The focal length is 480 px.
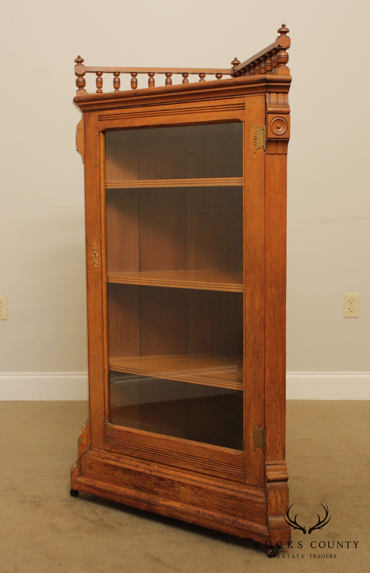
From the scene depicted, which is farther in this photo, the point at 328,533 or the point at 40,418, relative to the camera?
the point at 40,418

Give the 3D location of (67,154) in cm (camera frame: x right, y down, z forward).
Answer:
(-53, -60, 219)

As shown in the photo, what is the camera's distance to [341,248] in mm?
2203

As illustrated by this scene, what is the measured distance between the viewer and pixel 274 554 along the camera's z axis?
1187 millimetres

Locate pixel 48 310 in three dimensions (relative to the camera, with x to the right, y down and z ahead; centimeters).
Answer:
(-64, 11, 227)

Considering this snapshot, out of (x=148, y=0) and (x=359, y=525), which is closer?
(x=359, y=525)

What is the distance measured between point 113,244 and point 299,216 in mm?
1086

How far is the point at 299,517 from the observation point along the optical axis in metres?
1.33

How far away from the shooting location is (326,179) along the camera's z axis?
2.17 metres

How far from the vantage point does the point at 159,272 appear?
1.40 m

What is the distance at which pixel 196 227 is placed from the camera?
1.33m

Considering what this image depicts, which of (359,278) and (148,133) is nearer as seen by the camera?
(148,133)

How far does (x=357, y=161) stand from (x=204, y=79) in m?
0.93

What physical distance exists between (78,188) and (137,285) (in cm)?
97

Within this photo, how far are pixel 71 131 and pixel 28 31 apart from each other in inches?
18.1

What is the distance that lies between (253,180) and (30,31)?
60.0 inches

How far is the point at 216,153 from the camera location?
125cm

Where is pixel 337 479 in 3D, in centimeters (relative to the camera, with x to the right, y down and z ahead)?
(48, 61, 154)

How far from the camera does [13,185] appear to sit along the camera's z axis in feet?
7.29

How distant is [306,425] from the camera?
1966mm

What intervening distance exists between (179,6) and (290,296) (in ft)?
4.47
